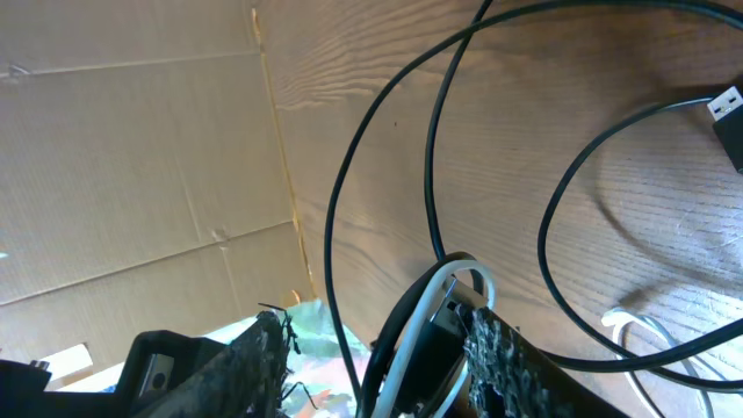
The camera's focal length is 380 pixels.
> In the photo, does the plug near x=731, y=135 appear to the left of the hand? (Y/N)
N
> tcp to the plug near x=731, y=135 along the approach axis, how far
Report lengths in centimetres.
9.6 centimetres
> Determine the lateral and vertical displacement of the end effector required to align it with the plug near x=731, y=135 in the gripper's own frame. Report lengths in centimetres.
16.3 centimetres to the right, then 3.1 centimetres up
